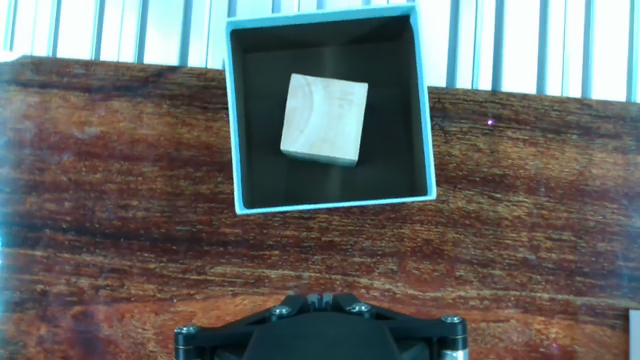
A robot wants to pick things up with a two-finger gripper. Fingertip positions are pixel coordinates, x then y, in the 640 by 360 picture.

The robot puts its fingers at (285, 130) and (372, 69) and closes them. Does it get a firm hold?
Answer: No

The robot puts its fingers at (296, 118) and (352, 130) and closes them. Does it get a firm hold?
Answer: No

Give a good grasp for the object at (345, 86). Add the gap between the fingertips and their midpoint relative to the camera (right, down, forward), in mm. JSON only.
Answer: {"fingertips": [[275, 117], [373, 131]], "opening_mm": 81, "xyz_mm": [0, -51, 371]}

